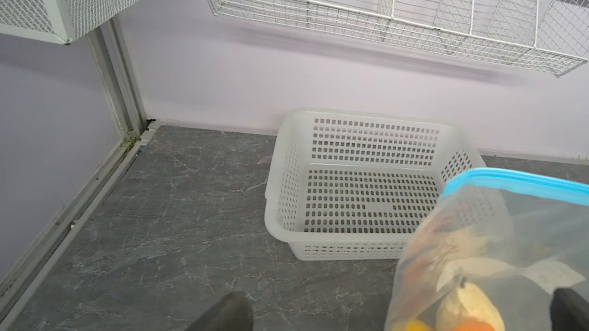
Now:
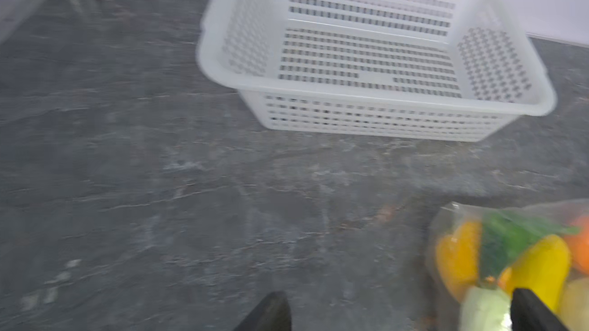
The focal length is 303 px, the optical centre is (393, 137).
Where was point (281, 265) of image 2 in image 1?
out of view
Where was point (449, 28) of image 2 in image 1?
[433, 159]
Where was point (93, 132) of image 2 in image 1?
[172, 274]
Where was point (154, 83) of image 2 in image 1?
[213, 228]
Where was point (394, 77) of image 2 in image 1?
[393, 205]
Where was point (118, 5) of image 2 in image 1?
[184, 164]
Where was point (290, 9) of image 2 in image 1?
[312, 156]
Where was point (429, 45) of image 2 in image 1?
[418, 173]
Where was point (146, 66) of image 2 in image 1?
[207, 214]
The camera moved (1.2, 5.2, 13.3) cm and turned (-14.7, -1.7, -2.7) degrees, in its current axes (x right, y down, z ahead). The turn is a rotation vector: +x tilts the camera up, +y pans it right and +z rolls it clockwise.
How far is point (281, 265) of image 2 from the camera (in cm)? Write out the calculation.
Match in image 1: out of view, so can't triangulate
Depth by eye ≈ 26.9 cm
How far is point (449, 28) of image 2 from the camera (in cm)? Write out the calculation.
Match in image 1: (433, 159)
Lens distortion: small, but non-square pixels can throw off triangulation
Depth by eye ≈ 49.6 cm
